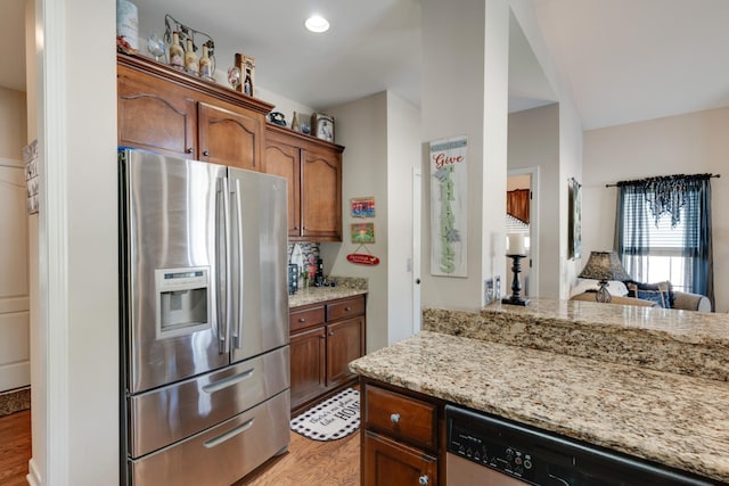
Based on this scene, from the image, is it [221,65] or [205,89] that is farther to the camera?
[221,65]

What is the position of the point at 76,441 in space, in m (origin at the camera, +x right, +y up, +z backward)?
(-1.20, -0.83, -1.45)

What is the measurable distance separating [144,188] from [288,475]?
5.89ft

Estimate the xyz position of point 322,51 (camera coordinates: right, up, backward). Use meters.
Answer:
(-0.31, 1.41, -2.56)

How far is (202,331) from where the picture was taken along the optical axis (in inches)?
69.9

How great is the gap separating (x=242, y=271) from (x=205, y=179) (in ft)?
1.73

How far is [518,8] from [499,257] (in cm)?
149

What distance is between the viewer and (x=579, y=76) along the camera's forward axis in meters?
3.47

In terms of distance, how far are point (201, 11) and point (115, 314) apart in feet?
5.91

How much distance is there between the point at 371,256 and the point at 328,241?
1.61ft

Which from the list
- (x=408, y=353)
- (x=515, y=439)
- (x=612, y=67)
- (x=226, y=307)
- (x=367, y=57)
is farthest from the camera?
(x=612, y=67)

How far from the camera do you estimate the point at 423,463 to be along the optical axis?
1.16m

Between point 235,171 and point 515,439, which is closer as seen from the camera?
point 515,439

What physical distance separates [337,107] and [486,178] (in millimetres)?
2391

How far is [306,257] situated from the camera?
3559mm

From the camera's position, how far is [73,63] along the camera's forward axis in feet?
4.76

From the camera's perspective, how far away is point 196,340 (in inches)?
69.1

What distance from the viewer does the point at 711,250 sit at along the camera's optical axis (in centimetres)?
405

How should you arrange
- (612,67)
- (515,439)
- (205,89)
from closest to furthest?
(515,439)
(205,89)
(612,67)

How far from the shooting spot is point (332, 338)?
9.90ft

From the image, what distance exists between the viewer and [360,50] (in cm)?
255

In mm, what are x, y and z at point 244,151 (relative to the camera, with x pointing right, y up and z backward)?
(-853, 647, -2467)

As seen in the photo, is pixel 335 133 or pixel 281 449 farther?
pixel 335 133
